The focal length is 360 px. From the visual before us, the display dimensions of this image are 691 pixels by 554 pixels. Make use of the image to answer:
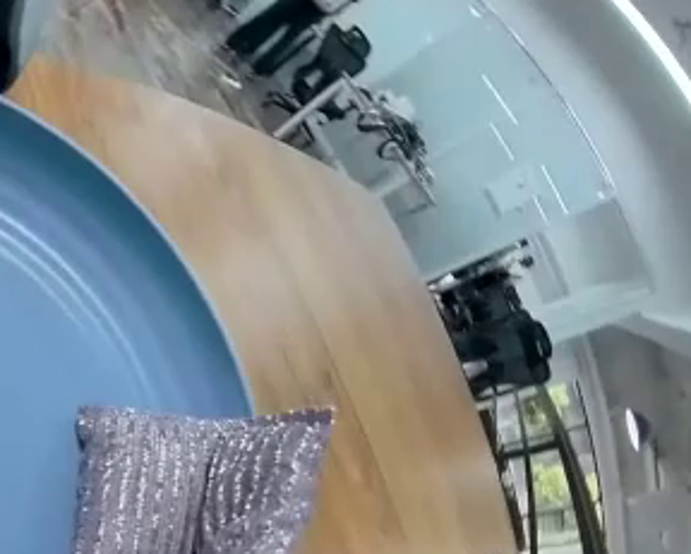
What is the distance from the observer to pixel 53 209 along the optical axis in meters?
0.10

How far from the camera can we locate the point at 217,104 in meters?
2.38

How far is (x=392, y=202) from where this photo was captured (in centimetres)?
366.7

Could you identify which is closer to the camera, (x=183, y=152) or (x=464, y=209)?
(x=183, y=152)

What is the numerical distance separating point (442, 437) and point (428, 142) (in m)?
3.71

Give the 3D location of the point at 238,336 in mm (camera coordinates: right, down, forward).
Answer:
(-53, 29, 178)

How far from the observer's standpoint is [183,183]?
0.21m

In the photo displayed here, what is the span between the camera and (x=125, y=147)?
181 mm

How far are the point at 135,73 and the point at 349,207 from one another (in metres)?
1.97

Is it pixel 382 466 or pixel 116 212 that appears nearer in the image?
pixel 116 212

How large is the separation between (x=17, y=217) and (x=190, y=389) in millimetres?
87

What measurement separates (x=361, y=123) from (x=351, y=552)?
2.69 meters

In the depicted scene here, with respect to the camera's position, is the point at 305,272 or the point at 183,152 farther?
the point at 305,272

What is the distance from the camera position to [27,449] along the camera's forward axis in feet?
0.21

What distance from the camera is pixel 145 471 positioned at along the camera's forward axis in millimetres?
91

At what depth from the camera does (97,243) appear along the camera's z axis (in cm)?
10.7

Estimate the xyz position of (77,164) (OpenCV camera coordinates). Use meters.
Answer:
(-0.083, -0.044, 0.102)

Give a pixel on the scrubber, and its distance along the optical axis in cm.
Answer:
(197, 497), 9.4 cm
